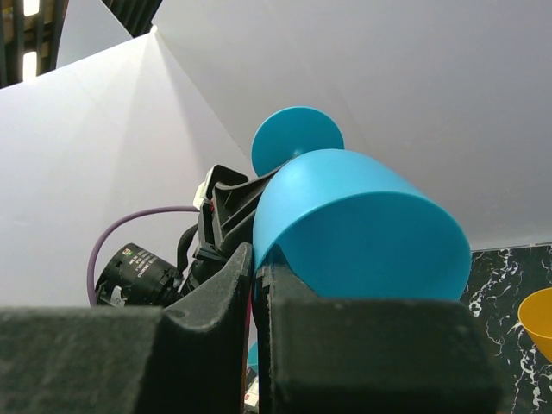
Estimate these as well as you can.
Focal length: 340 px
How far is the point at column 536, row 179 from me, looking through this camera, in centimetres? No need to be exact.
Around 67cm.
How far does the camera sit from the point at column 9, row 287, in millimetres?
Around 723mm.
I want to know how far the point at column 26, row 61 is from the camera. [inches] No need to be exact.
Around 111in.
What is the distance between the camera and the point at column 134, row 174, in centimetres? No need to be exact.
Around 91cm.
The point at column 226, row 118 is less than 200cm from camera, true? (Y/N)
Y.
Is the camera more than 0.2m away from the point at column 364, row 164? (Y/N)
N.
